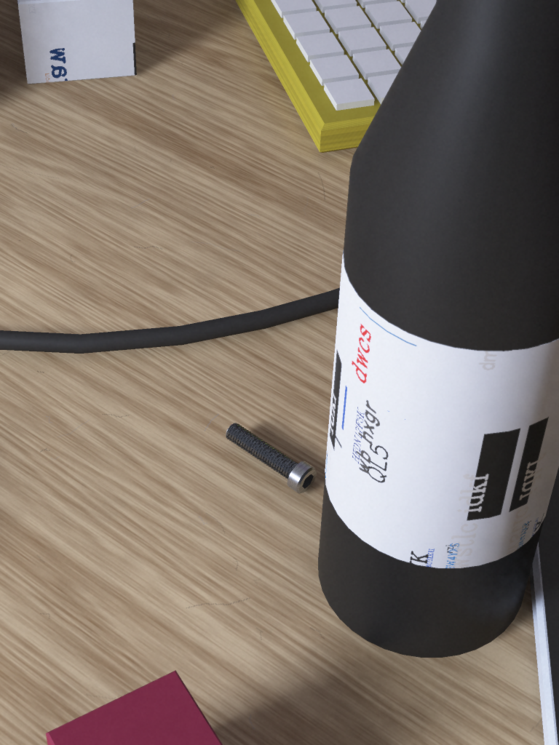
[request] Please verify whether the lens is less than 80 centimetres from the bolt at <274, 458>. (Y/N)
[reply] Y.
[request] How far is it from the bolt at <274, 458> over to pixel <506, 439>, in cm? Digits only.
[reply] 11.5
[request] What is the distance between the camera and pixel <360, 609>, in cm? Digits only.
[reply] 35.5
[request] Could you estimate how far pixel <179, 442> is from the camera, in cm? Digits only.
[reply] 41.3
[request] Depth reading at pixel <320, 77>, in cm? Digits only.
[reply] 53.9
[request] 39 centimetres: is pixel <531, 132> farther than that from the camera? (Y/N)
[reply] N.
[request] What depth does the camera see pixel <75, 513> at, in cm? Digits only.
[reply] 39.1
